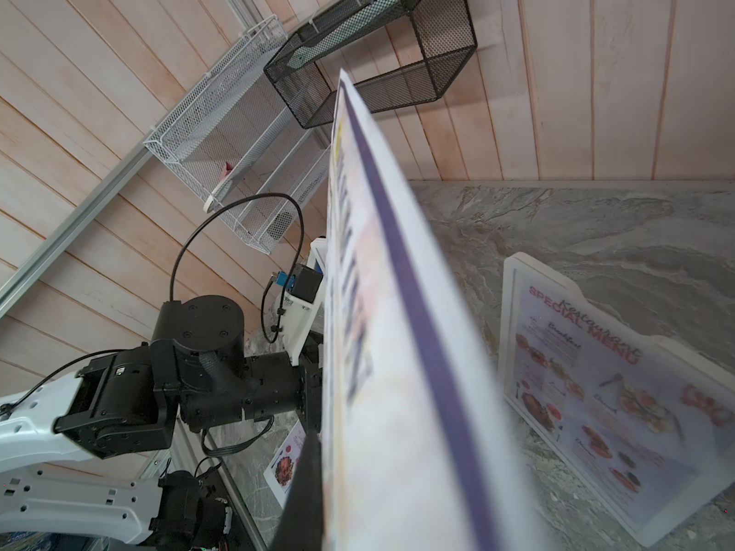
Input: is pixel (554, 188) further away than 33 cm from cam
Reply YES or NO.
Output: YES
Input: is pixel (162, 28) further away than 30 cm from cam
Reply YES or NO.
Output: YES
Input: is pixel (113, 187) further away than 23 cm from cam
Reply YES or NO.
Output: YES
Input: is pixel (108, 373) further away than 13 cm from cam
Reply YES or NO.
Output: YES
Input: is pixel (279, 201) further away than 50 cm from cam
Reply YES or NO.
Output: YES
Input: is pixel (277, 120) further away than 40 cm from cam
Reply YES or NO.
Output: YES
